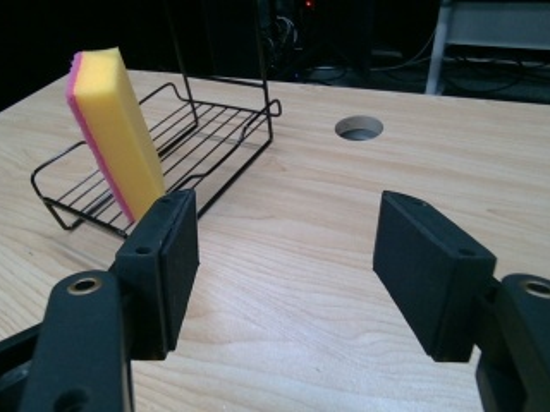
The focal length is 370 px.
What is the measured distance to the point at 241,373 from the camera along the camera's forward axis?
223mm

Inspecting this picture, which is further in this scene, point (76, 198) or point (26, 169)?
point (26, 169)

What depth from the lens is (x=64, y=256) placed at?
314 mm

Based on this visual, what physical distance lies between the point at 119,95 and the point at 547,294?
21.9 cm

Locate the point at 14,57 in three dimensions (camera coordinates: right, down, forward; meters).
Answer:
(-0.686, -0.392, 0.944)

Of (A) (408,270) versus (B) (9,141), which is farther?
(B) (9,141)

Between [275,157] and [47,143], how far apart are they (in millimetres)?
313

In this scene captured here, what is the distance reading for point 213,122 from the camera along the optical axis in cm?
45.0

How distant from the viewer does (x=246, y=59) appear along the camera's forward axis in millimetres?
1593

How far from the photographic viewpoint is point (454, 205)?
0.991 ft

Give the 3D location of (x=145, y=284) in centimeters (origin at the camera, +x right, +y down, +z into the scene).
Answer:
(-2.5, 1.5, 7.1)

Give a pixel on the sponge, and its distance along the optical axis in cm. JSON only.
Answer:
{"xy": [116, 129], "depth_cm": 22.5}

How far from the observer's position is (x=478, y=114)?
15.39 inches

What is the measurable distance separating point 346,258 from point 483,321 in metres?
0.204

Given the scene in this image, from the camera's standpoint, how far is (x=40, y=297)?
0.933ft

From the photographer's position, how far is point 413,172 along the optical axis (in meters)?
0.337

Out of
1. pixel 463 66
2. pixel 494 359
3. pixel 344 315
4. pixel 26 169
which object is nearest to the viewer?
pixel 494 359

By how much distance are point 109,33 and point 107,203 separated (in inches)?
46.66
